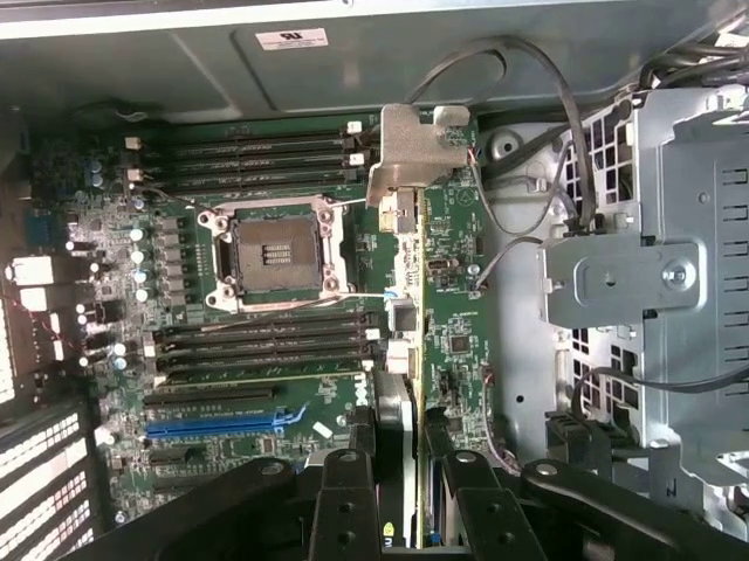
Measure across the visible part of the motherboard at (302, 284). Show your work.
Physical span ≈ 29.9 cm
Edge pixels: (48, 337), (482, 247)
Span in the image = sqrt((482 - 48)^2 + (337 - 247)^2) = 443 px
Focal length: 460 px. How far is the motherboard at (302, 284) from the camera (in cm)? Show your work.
Depth = focal length * physical span / span in the image = 460 * 29.9 / 443 = 31.0 cm
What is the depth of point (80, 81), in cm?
23.7
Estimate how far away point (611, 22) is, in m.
0.20
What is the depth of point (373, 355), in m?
0.32
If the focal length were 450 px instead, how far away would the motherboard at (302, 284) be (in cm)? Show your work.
Depth = focal length * physical span / span in the image = 450 * 29.9 / 443 = 30.4 cm
